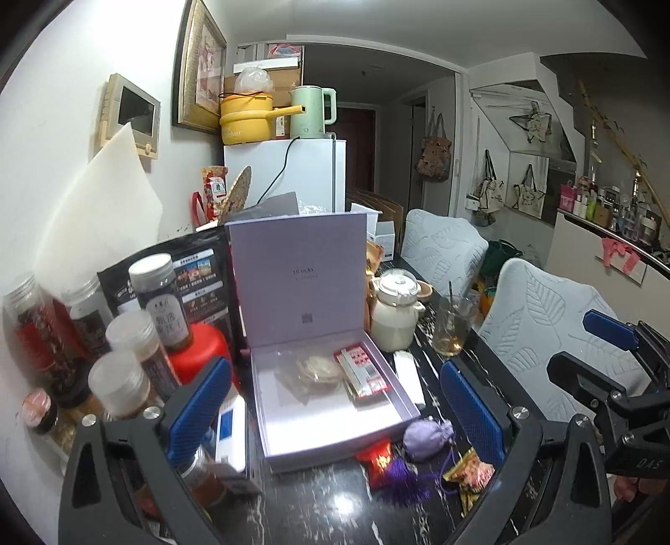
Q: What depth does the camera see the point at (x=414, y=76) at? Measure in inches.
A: around 68.5 in
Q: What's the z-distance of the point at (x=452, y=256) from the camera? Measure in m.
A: around 0.760 m
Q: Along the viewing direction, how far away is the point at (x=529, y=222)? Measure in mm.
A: around 1766 mm
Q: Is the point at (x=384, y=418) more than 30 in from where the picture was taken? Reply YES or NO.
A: NO
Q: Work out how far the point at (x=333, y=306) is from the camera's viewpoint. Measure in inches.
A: around 18.2 in
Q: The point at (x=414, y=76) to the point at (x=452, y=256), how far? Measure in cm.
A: around 213.7 cm
